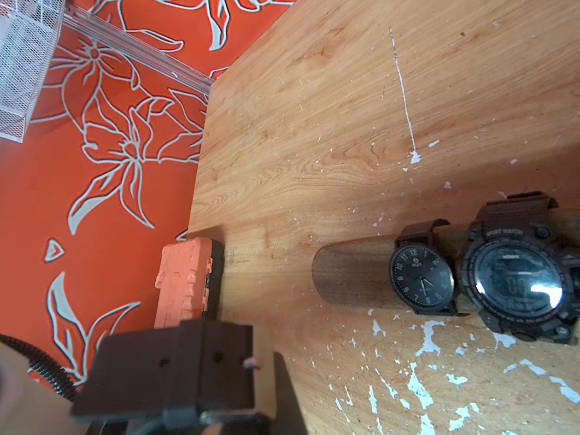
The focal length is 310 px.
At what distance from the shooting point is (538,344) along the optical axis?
227mm

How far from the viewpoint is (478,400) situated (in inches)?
9.71

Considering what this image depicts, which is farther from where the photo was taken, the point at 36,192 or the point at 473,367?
the point at 36,192

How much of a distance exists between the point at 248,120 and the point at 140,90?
0.335 meters

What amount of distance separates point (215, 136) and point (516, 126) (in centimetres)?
58.0

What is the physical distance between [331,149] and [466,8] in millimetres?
191

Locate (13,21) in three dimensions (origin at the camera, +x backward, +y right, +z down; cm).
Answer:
(-47.5, -48.0, -31.7)

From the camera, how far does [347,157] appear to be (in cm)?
37.9

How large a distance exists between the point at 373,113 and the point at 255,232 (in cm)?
24.1

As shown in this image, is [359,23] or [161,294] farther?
[161,294]

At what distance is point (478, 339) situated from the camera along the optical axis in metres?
0.253

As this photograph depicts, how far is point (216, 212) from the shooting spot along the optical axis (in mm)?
607

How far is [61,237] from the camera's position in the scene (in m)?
0.597

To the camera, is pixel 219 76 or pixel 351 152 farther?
pixel 219 76

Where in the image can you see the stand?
(348, 270)

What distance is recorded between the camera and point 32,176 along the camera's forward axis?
1.888 feet

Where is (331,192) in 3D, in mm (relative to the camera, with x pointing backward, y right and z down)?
(-387, 49, -31)

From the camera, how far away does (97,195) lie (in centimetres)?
65.0
